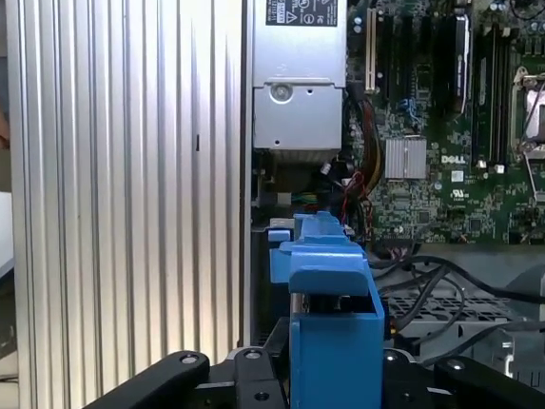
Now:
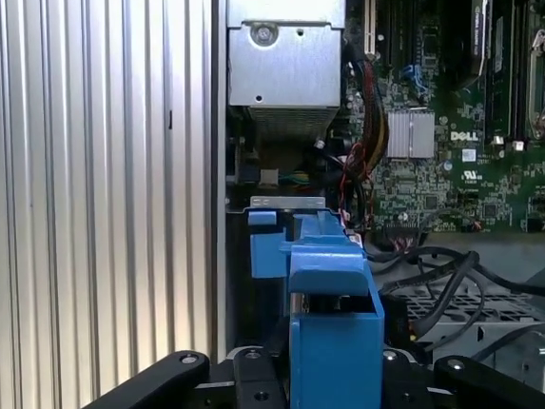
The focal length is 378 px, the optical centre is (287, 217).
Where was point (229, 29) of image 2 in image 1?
[254, 87]
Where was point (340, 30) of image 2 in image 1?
[342, 88]
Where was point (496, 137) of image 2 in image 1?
[480, 161]
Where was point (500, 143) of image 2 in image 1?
[483, 166]
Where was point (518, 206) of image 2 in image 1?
[501, 221]
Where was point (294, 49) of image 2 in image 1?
[305, 104]
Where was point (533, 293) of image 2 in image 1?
[510, 297]
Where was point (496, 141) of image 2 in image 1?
[479, 165]
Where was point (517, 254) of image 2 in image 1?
[501, 262]
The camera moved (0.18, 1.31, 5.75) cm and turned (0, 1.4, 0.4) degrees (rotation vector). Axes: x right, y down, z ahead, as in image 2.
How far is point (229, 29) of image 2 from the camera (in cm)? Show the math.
In image 1: (254, 87)
Lens distortion: small
Without the rotation = (254, 87) rotated by (0, -1.4, -0.4) degrees = (244, 87)
Disparity in y = 87 - 29 = 58 px
Pixels from centre = 87 - 217 = -130 px
Depth = (focal length * move down - pixels from centre * move ahead) / disparity = (378 * 1.31 - (-130) * 5.75) / 58 = (495.18 - (-747.5)) / 58 = 1242.68 / 58 = 21.4 cm
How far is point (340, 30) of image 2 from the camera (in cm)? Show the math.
In image 1: (342, 88)
Lens distortion: small
Without the rotation = (342, 88) rotated by (0, -1.4, -0.4) degrees = (332, 88)
Disparity in y = 88 - 30 = 58 px
Pixels from centre = 88 - 217 = -129 px
Depth = (focal length * move down - pixels from centre * move ahead) / disparity = (378 * 1.31 - (-129) * 5.75) / 58 = (495.18 - (-741.75)) / 58 = 1236.93 / 58 = 21.3 cm
